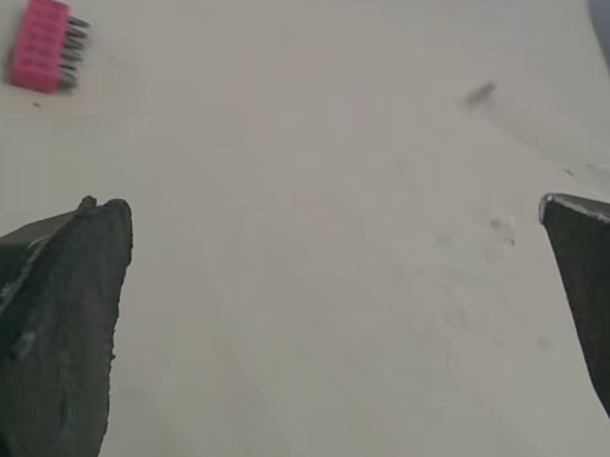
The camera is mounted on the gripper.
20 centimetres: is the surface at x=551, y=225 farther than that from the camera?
no
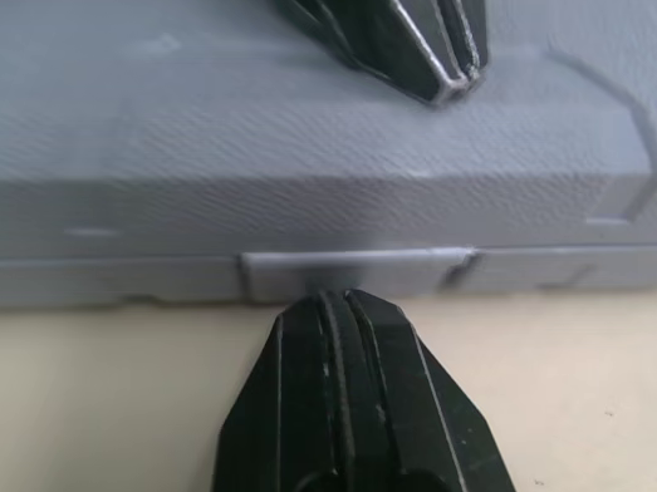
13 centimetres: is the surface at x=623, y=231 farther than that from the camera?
no
